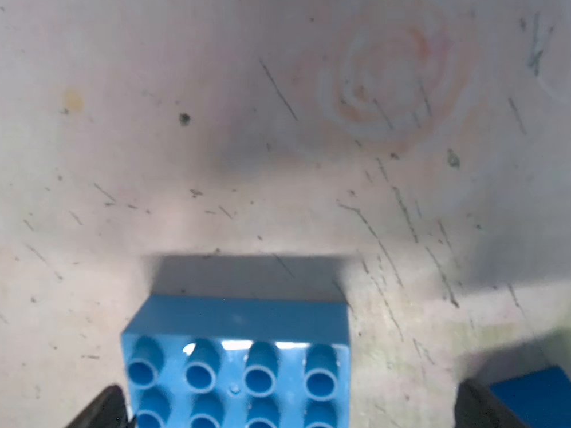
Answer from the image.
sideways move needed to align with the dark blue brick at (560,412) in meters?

0.08 to the right

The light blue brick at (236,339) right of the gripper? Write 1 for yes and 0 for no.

0

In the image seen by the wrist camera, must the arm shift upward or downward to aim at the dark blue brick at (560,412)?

down

